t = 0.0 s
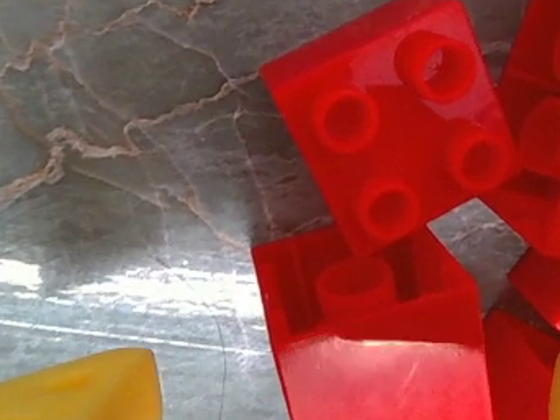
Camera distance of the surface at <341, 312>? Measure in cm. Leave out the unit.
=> 9.6
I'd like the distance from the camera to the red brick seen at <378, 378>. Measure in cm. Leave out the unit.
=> 9.7
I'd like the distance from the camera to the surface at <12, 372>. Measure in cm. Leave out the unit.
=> 12.5
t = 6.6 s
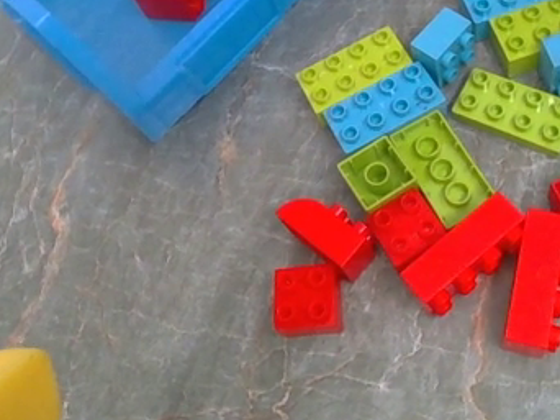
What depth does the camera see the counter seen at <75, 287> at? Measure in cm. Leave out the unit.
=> 39.2
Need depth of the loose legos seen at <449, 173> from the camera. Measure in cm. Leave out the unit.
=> 34.1
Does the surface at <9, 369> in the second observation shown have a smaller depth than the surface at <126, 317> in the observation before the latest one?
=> Yep
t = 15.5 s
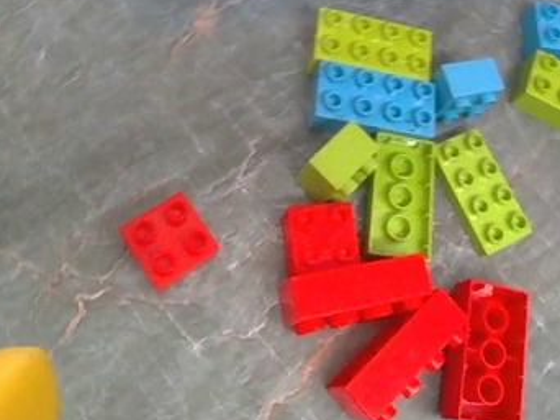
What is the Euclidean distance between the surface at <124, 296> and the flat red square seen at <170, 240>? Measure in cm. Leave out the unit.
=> 3.3
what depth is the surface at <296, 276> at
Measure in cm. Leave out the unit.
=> 28.2
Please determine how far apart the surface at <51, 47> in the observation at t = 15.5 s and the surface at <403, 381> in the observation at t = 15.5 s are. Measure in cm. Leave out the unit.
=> 22.8
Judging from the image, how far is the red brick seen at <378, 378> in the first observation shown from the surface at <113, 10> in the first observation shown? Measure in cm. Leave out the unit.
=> 7.0
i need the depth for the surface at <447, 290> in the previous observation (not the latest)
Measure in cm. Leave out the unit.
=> 31.0
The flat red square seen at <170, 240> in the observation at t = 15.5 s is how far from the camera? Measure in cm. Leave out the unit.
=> 28.9
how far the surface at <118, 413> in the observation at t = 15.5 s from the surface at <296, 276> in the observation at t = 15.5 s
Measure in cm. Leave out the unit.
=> 9.3
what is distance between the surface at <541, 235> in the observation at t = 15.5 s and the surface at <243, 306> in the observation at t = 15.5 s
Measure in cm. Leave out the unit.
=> 16.6
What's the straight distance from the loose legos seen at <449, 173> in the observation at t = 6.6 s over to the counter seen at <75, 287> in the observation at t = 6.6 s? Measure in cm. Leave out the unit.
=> 22.4
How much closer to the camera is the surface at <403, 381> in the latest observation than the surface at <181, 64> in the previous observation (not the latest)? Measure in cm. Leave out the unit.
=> 8.2
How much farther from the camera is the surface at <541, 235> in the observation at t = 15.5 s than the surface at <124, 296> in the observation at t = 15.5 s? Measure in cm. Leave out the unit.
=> 4.6
